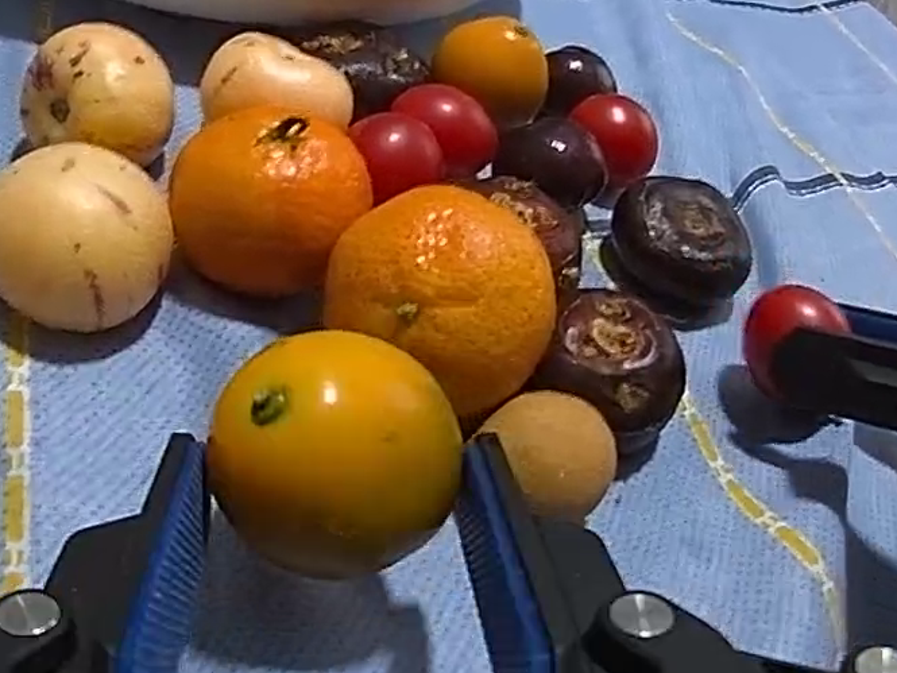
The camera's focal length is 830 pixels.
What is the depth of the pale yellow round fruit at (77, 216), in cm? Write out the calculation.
True span ~ 3.9 cm
Endpoints: (59, 328), (89, 144)
Span in pixels = sqrt((89 - 59)**2 + (328 - 144)**2) = 186 px
Depth = focal length * true span / span in pixels = 830 * 3.9 / 186 = 17.4 cm
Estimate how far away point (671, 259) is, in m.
0.209
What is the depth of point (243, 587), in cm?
13.7
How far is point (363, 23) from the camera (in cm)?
26.1
